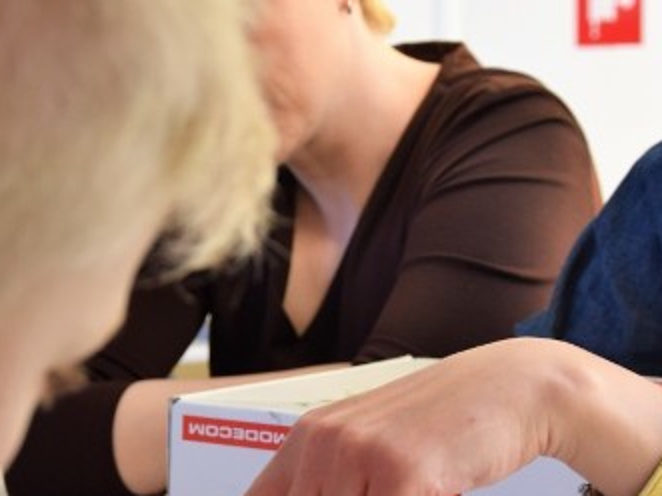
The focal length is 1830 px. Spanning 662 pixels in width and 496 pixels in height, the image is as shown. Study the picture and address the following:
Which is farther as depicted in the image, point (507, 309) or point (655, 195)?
point (507, 309)

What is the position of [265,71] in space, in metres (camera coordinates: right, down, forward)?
(-0.07, -0.18, 1.91)

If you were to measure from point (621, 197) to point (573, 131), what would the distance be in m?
0.50

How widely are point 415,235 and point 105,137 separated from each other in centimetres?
140

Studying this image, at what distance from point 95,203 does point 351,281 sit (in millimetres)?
1444

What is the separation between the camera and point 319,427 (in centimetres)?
112

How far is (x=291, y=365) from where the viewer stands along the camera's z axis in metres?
2.07

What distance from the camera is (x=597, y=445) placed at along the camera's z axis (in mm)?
1141

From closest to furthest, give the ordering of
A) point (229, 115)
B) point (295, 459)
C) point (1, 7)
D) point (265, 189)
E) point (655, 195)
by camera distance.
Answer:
1. point (1, 7)
2. point (229, 115)
3. point (265, 189)
4. point (295, 459)
5. point (655, 195)

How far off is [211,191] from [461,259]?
1261 millimetres

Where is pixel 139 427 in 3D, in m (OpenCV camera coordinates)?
(-0.18, 0.17, 1.72)

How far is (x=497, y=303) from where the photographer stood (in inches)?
75.7

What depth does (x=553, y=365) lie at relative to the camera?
1150mm

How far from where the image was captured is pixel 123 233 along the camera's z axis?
62 centimetres

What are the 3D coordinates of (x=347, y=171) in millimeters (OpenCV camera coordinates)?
(18, -89, 2137)

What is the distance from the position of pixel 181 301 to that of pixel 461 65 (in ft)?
1.47

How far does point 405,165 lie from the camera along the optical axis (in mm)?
2077

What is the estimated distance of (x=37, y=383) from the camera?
64 cm

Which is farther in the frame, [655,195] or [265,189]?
[655,195]

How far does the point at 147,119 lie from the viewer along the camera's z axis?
0.61 metres

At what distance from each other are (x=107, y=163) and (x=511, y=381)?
1.90ft

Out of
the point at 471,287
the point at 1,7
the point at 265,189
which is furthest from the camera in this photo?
the point at 471,287

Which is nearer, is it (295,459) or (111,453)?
(295,459)
